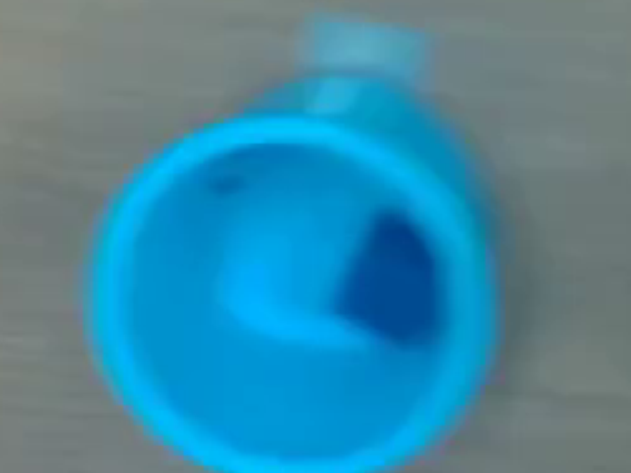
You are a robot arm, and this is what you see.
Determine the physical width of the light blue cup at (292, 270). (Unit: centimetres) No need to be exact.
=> 12 cm
